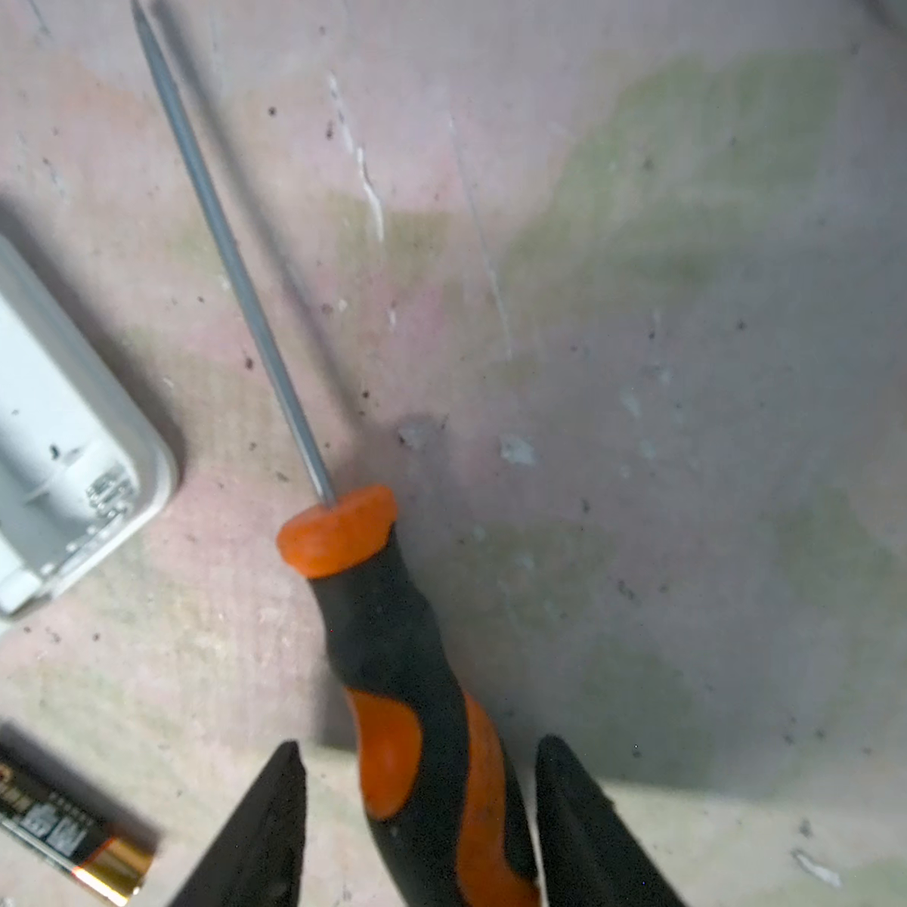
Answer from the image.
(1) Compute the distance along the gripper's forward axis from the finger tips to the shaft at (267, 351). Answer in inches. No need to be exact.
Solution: 1 inch in the pointing direction.
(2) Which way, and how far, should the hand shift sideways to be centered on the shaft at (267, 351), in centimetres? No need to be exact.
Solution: 2 centimetres to the left, more or less.
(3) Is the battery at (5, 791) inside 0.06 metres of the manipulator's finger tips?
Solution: No.
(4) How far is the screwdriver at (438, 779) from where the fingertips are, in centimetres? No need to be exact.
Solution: I'd put it at 2 centimetres.
